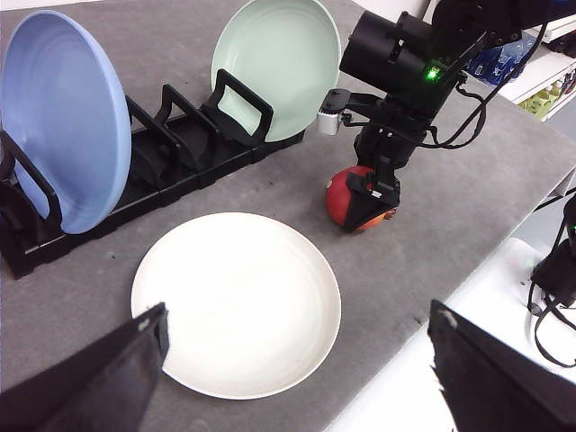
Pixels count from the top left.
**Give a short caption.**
Robot arm at a table with plates

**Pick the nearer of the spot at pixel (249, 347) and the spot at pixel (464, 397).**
the spot at pixel (464, 397)

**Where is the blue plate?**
The blue plate is standing in the black rack.

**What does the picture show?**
A black robot arm holds a round red object on a grey tabletop, near a white plate and a black rack holding a blue plate and a pale green plate.

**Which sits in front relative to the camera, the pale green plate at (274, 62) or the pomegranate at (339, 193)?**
the pomegranate

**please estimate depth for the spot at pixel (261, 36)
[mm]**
approximately 591 mm

